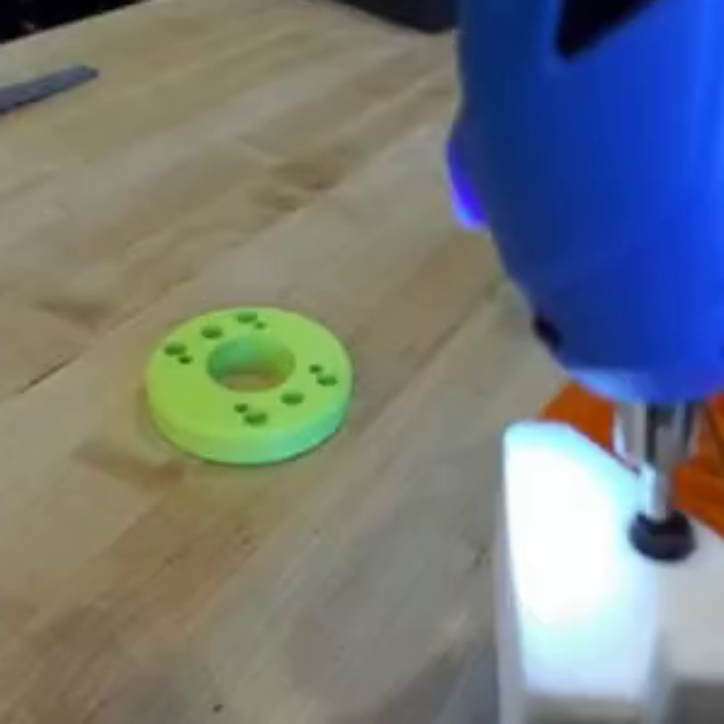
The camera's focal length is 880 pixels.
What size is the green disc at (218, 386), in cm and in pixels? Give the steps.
Real size ≈ 8.5 cm
Opposite edges: (146, 386), (351, 386)
Apparent size = 351 − 146 = 205 px
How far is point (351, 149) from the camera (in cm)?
61.1
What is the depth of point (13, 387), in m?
0.39
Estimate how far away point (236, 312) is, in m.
0.42
